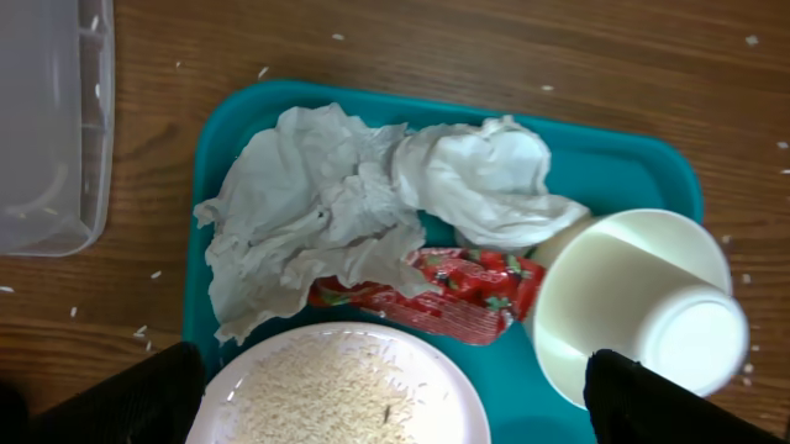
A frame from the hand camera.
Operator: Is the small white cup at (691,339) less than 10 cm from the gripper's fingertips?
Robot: No
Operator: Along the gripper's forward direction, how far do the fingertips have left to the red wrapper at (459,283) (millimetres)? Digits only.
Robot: 115
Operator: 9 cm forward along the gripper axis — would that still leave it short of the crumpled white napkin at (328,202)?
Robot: Yes
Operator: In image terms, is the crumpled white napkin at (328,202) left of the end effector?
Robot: Yes
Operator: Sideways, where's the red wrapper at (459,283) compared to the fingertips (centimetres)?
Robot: 3.6 to the right
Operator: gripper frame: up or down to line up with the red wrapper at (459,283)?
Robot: down
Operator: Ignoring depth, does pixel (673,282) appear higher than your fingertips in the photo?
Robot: Yes
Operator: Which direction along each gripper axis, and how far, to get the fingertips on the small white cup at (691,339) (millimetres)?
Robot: 136 to the right / 55 down / 69 forward
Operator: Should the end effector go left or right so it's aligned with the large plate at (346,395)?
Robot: left
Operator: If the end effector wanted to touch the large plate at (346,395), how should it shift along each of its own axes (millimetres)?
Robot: 30 to the left / 132 down / 104 forward
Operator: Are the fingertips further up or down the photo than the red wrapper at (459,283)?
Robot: Down
